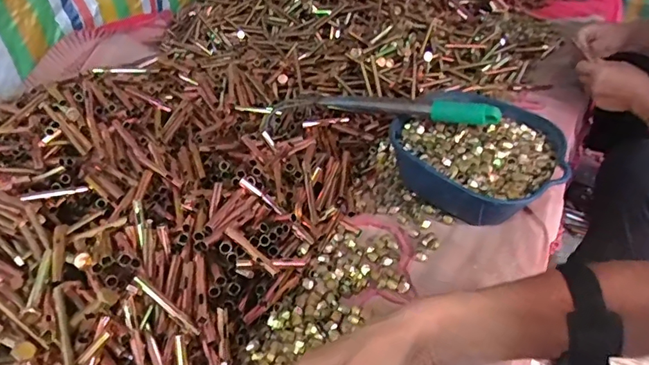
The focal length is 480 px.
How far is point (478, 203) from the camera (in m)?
0.627
